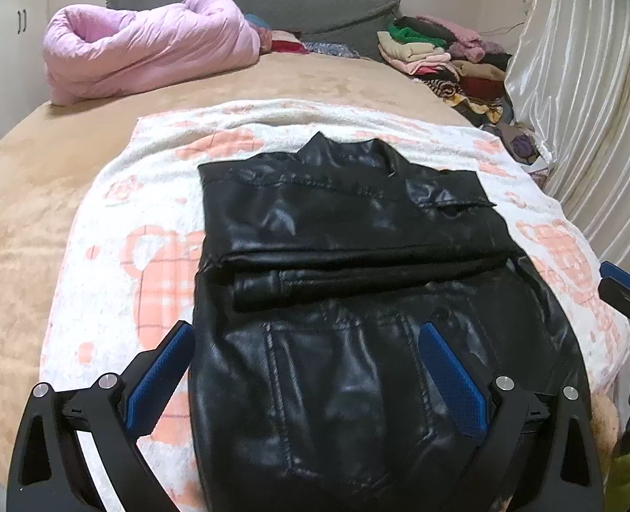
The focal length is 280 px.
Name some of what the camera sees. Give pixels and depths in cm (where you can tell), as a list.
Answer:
- shiny curtain [582,97]
- pink rolled quilt [144,49]: 54.7 cm
- black leather jacket [342,286]: 26.2 cm
- tan bed [14,214]

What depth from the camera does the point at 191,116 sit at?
497 mm

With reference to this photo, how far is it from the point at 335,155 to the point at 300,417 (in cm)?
36.4

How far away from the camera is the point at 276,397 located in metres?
0.18

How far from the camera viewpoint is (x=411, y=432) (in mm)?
175

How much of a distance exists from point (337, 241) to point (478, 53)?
6.474 ft

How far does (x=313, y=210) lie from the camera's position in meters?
0.30

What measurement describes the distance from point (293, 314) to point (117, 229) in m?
0.24

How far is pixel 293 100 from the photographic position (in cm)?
58.4

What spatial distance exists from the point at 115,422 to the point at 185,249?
0.25 m

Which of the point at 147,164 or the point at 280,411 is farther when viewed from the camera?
the point at 147,164

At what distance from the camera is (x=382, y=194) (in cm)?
35.2

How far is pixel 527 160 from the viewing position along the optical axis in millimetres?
1276

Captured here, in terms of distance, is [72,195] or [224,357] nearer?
[224,357]

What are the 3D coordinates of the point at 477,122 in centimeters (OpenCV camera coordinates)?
(114.2, -91.6, 151.2)

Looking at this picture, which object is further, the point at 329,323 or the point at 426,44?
the point at 426,44

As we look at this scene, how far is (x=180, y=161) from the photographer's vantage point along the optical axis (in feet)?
1.26

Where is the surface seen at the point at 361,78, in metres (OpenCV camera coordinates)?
(0.216, -0.791, 1.034)
